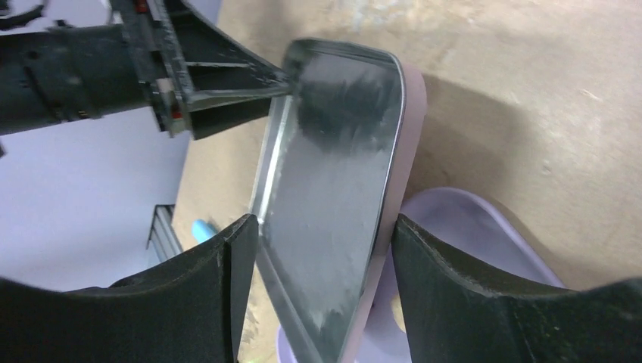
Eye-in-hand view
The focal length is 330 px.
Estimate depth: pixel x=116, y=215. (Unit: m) 0.500 metres
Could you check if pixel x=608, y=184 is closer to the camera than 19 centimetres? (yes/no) yes
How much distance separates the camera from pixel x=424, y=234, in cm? 11.5 centimetres
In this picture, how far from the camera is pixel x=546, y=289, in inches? 2.6 inches
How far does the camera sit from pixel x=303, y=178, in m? 0.228 metres
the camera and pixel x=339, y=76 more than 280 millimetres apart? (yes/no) no
